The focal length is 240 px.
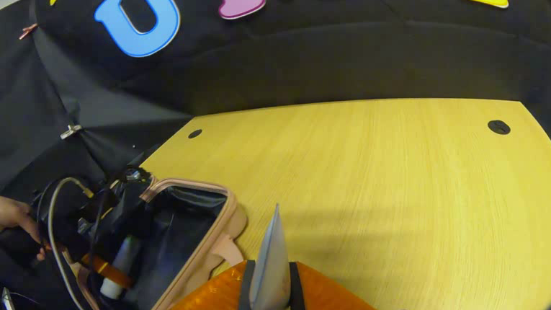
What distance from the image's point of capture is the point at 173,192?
1.386ft

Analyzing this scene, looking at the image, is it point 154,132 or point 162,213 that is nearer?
point 162,213

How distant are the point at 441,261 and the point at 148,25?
82.2 centimetres

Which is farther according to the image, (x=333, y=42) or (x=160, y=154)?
(x=160, y=154)

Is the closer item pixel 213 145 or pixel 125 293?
pixel 125 293

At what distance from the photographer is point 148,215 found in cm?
39.8

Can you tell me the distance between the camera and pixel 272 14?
400 millimetres

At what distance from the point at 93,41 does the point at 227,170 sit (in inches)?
28.60

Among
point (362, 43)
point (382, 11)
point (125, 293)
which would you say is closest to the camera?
point (125, 293)

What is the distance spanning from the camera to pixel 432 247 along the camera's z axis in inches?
8.14

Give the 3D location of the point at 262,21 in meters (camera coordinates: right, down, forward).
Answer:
(-0.025, -0.330, 0.422)

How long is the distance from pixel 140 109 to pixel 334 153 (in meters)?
0.750

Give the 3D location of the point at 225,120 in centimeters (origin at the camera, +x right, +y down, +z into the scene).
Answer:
(-16.5, -13.0, 74.7)

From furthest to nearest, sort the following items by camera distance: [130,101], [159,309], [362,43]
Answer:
[130,101] → [362,43] → [159,309]

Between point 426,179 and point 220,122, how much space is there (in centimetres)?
63.9

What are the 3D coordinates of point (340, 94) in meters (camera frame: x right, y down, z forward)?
(0.166, -0.174, 0.552)

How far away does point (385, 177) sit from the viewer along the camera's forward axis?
13.09 inches

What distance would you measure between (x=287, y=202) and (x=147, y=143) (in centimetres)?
77.5

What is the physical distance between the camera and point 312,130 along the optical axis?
51.6cm

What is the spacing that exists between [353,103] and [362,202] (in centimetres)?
34.0

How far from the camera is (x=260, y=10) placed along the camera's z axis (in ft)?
1.302

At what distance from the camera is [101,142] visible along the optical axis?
0.741 m

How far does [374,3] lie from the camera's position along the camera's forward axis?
314mm
